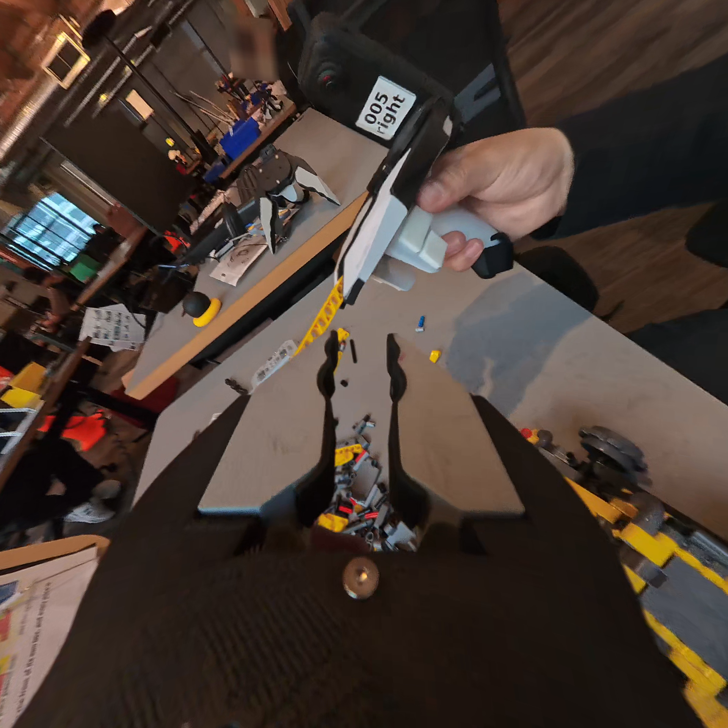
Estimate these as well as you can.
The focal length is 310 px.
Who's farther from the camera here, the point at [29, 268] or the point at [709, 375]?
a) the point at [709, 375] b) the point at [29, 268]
b)

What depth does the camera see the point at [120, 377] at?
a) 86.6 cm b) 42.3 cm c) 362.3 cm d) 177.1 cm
c)

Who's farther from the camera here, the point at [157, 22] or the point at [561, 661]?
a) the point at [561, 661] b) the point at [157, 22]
b)

